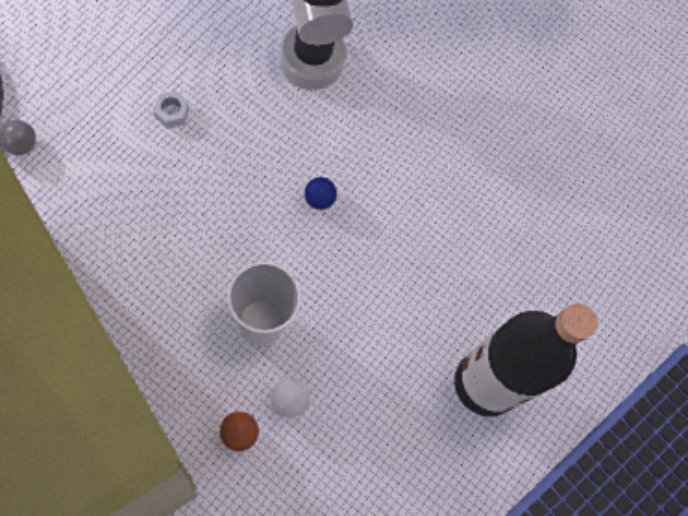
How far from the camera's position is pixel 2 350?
2.252 ft

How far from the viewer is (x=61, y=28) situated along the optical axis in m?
1.14

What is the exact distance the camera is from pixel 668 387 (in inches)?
42.09

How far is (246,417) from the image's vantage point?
0.98m

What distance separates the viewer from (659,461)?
1.04 m

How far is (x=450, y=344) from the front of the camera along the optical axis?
42.24 inches
